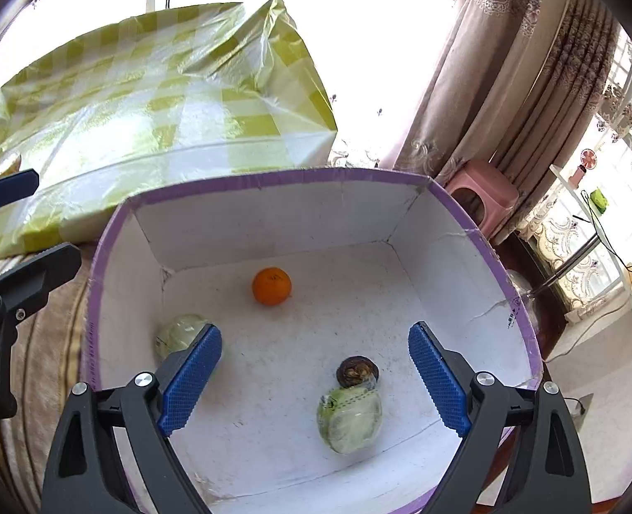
Prompt: Is distance camera to point (427,128) smaller than 70 inches? (Y/N)
Response: Y

Prompt: Determine whether point (456,168) is located at a distance greater than 90 inches from the camera. (Y/N)
Response: N

Prompt: Work out how far point (397,468) is from point (509,228). In inches, please. Reply in plain English.
Response: The actual distance between point (397,468) and point (509,228) is close to 57.1 inches.

Prompt: Report the depth value at point (397,468). In inches, please. Reply in plain English.
Response: The z-distance from the camera to point (397,468) is 7.0 inches.

Prompt: Nearer to camera: point (317,396), or point (292,333)? Reply in plain English.
Response: In the depth comparison of point (317,396) and point (292,333), the closer one is point (317,396).

